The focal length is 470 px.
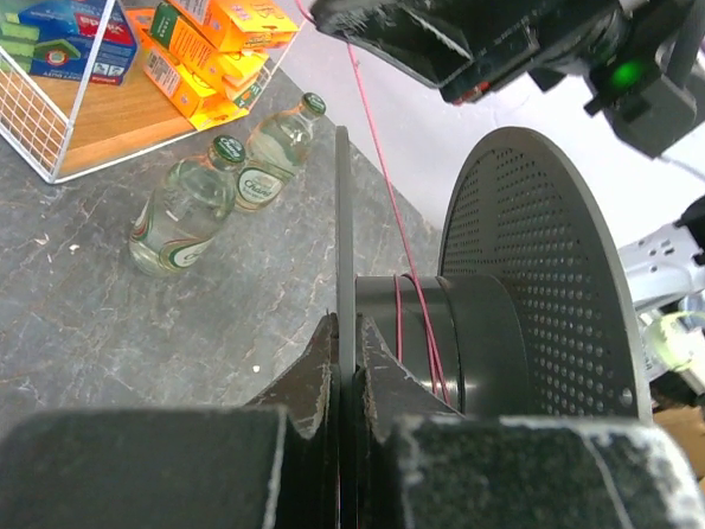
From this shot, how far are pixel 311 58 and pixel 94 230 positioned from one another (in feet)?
1.67

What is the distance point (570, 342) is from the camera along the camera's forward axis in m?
0.13

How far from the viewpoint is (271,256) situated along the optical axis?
56.2 cm

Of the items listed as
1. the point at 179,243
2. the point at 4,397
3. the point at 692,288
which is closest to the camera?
the point at 4,397

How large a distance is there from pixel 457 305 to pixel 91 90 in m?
0.50

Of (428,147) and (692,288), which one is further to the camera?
(428,147)

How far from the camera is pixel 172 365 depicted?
1.384 ft

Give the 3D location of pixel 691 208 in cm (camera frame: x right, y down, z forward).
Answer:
(34.5, -5.7, 46.5)

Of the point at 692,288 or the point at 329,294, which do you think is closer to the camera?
the point at 692,288

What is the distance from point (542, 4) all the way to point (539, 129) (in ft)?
1.92

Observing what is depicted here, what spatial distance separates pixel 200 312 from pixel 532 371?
0.38m

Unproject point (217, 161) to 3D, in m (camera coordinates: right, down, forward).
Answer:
(-0.105, -0.079, 0.360)

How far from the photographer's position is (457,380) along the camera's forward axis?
0.16 meters

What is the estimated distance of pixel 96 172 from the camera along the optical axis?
470mm

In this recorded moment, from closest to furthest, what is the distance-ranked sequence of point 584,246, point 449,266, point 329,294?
point 584,246
point 449,266
point 329,294

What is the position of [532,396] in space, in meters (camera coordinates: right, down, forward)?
(0.059, 0.043, 0.151)

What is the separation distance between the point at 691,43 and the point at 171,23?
497 mm

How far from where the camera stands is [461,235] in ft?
0.74

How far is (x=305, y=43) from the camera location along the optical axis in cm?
78.4

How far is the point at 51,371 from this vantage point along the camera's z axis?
1.182ft

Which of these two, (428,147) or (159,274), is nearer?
(159,274)

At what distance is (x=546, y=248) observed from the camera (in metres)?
0.14

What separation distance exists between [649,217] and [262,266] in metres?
0.63
